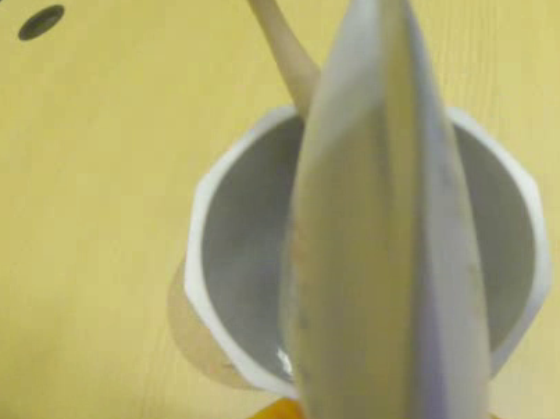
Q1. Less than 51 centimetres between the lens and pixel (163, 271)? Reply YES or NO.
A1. YES

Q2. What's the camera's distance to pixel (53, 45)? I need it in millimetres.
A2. Close to 330 millimetres.

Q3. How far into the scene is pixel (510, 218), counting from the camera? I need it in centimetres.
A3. Maybe 9.2 centimetres.

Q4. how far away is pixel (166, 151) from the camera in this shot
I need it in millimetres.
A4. Looks like 253 millimetres.

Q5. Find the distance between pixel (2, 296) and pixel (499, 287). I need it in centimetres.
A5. Estimated: 26.8 centimetres.

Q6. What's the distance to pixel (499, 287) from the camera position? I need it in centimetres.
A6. Somewhere near 9.5 centimetres.

